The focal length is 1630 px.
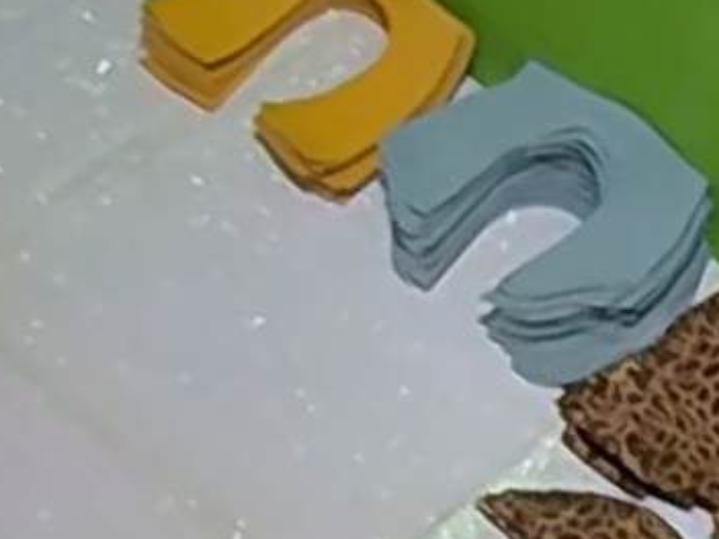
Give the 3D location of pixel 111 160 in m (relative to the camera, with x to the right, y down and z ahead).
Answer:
(-0.128, -0.056, 0.855)

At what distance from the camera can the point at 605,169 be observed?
78.7cm

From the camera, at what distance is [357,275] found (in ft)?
2.623

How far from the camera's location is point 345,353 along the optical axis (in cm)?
77.4

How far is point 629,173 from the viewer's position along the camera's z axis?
78.3 cm

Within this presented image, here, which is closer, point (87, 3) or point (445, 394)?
point (445, 394)

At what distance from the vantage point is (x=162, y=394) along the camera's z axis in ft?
2.522

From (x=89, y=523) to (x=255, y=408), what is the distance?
0.297 ft

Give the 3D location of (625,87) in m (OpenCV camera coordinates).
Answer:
(0.130, -0.089, 0.790)

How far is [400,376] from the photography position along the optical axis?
76.2 cm

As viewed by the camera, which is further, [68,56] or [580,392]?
[68,56]

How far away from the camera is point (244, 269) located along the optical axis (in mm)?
802

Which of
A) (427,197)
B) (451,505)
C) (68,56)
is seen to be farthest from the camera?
(68,56)

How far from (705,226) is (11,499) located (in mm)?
347

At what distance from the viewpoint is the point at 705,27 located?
2.366ft

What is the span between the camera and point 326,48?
2.891ft

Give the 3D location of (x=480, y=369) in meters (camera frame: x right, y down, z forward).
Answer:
(0.057, 0.047, 0.765)

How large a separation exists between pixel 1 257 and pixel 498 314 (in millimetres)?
245

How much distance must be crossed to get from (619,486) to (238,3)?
1.125 feet

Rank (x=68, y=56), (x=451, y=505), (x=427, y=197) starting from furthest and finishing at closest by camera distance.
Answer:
(x=68, y=56)
(x=427, y=197)
(x=451, y=505)

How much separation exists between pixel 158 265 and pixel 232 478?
126 mm

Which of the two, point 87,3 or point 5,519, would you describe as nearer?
point 5,519

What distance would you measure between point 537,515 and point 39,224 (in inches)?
11.64
